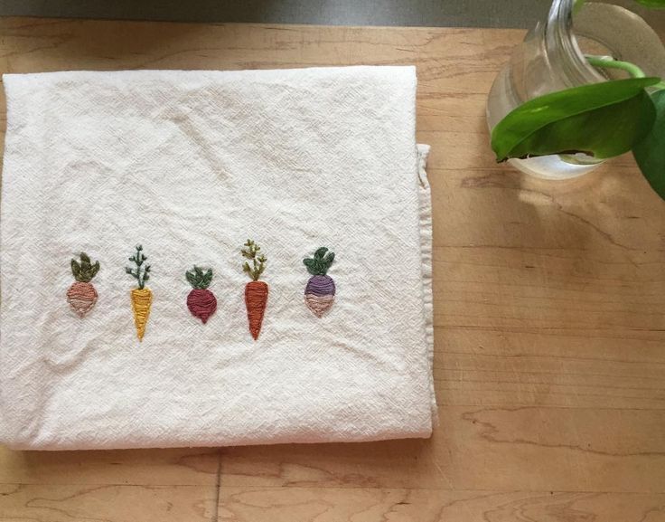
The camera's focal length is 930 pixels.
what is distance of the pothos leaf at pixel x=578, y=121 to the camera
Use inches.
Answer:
16.8 in.
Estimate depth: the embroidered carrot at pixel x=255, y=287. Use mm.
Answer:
519 mm.
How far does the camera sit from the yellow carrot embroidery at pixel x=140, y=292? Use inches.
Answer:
20.3 in.
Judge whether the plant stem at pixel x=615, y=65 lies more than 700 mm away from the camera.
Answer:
No.
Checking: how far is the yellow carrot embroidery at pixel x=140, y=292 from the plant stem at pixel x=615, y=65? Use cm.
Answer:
28.0 cm.
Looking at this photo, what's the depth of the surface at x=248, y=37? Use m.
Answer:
0.562 m.
